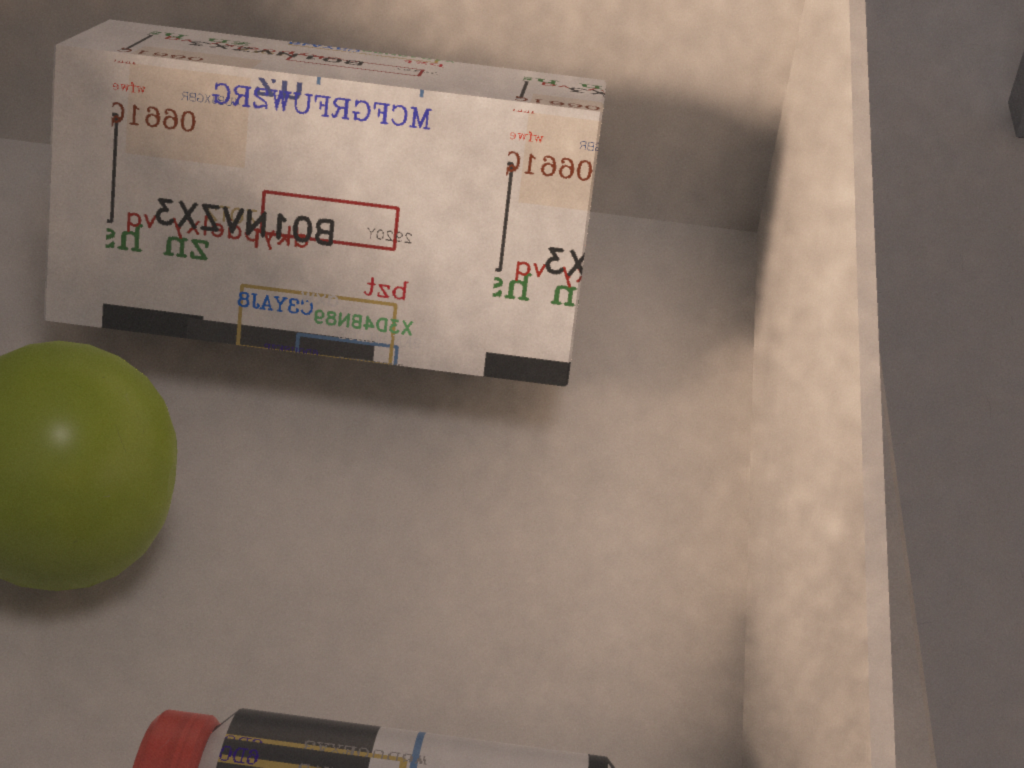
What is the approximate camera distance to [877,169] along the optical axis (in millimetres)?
1742

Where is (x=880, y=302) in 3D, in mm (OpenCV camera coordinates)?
(308, -68, 1612)

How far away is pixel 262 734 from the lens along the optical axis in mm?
458

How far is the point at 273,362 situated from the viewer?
25.24 inches

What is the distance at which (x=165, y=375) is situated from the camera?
63.3 cm

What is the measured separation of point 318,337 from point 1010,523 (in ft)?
3.120

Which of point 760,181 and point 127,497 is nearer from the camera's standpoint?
point 127,497

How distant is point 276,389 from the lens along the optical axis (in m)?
0.632

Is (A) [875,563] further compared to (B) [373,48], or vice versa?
(B) [373,48]

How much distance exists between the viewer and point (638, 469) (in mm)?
618

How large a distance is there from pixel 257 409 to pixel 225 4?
0.145 meters

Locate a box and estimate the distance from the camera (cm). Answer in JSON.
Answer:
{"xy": [320, 199], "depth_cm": 59.1}

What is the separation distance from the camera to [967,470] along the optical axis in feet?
4.852

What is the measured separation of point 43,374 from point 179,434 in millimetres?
90

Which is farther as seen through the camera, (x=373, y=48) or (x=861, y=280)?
(x=373, y=48)

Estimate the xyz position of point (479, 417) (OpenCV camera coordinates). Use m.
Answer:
(-0.011, 0.011, 0.630)

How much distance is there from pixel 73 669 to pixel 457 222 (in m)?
0.174

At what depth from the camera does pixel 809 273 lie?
527mm
